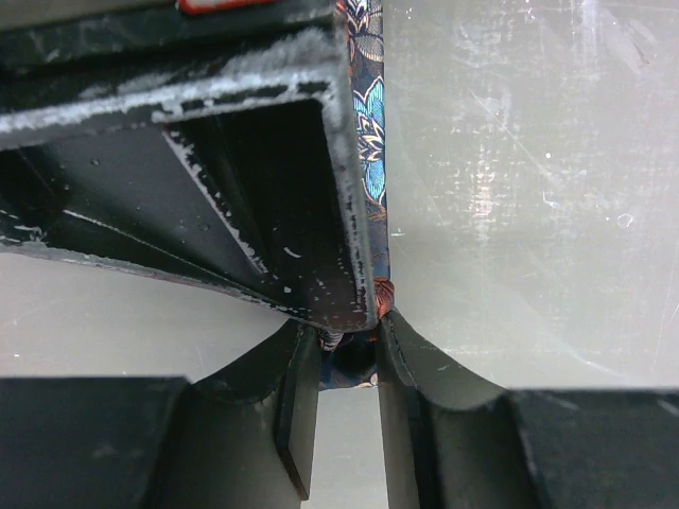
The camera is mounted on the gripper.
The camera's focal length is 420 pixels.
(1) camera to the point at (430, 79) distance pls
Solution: 0.139 meters, roughly.
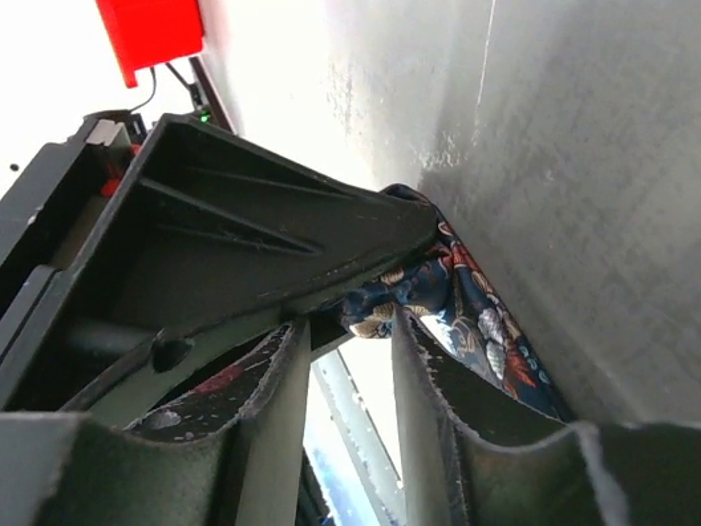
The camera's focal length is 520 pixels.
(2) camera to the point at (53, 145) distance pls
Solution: 0.137 meters, roughly.
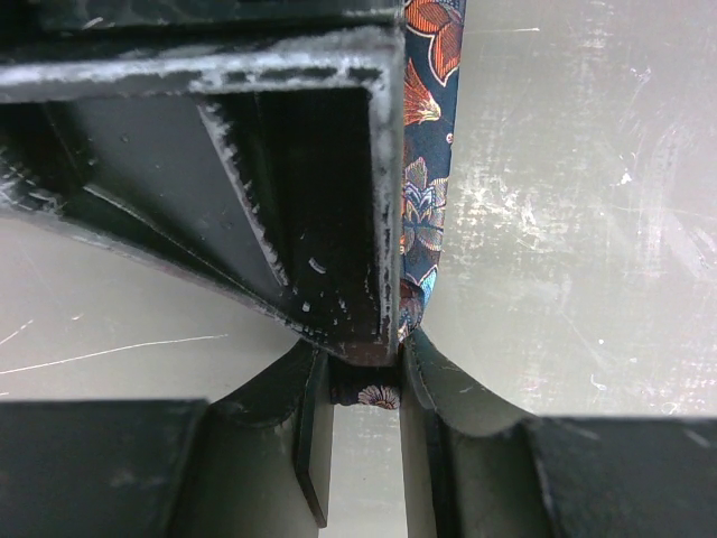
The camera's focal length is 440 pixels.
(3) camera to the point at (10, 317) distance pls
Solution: 0.158 meters, roughly.
